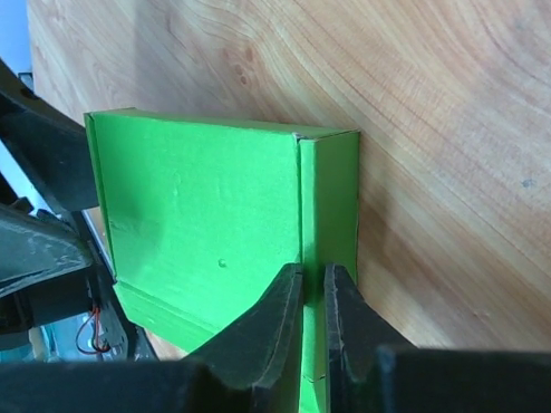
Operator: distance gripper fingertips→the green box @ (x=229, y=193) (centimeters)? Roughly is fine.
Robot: approximately 4 cm
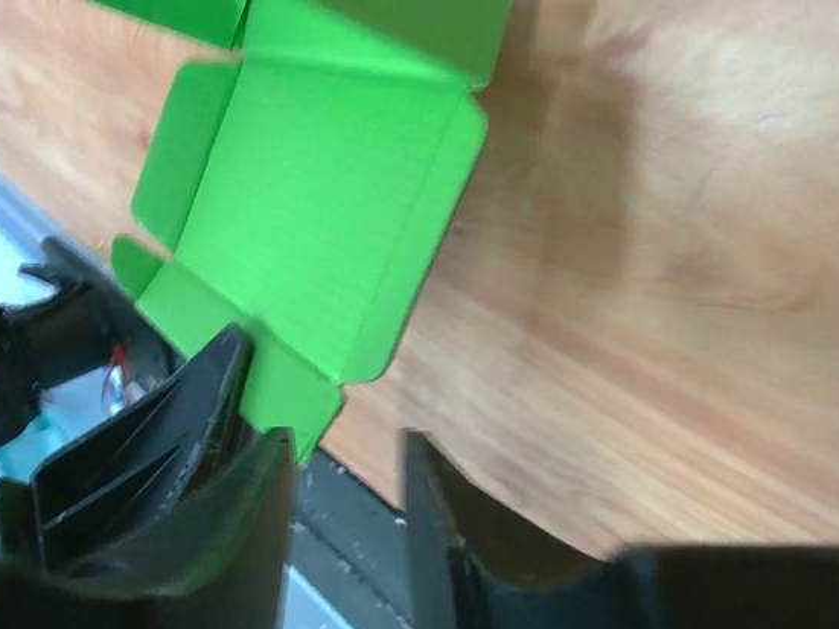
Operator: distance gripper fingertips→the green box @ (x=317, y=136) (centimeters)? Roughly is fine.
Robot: approximately 10 cm
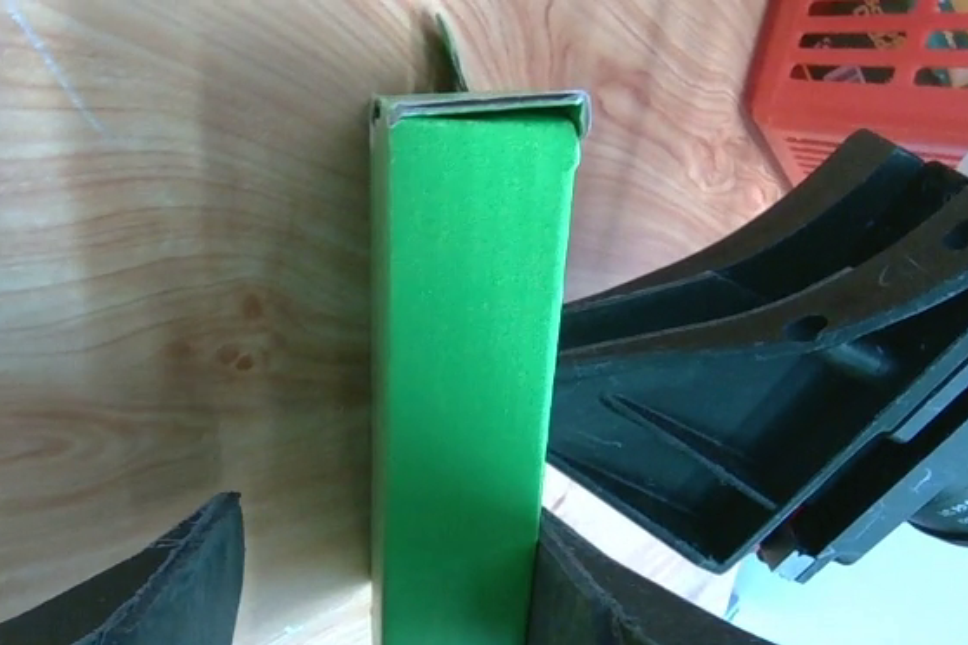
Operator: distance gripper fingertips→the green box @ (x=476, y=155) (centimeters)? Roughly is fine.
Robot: approximately 7 cm
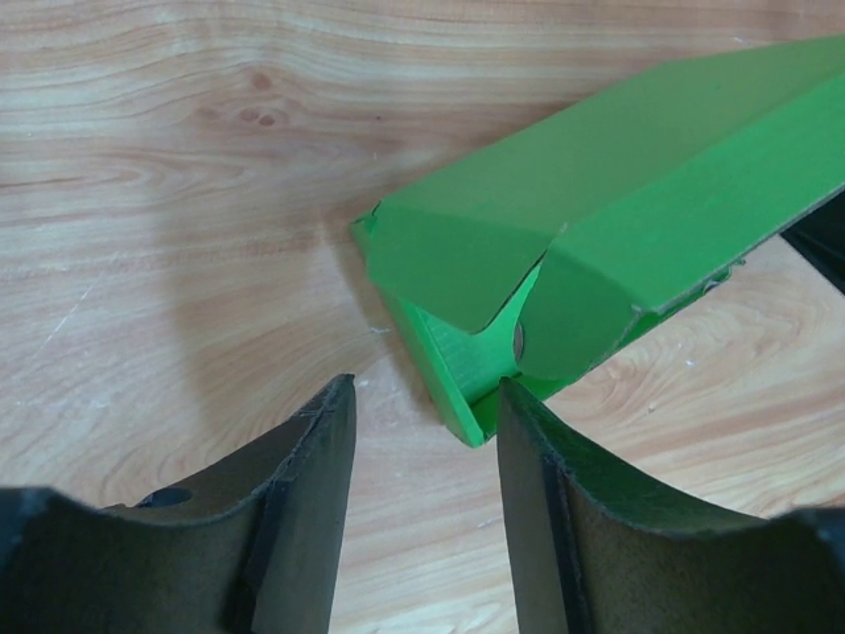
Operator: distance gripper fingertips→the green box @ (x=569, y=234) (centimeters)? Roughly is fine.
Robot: approximately 6 cm
